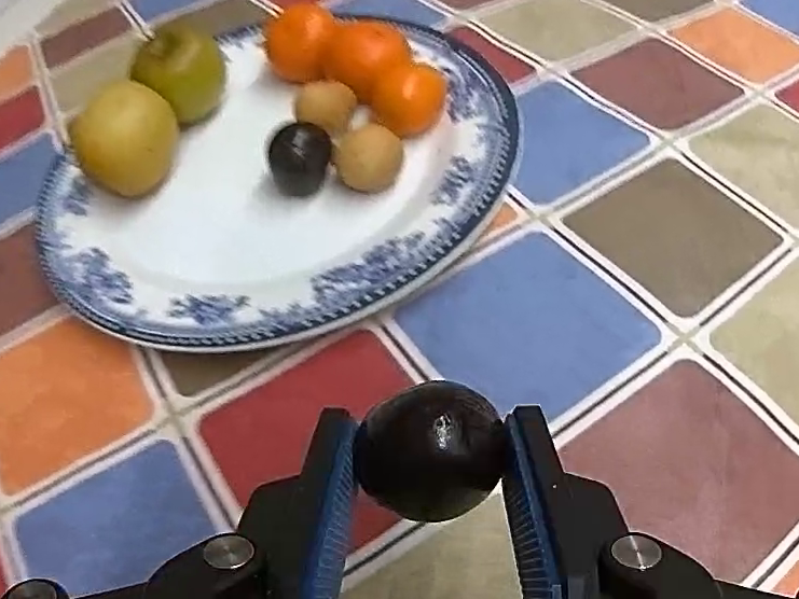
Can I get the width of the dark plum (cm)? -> 2.8
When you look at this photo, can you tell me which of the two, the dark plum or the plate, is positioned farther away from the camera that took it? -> plate
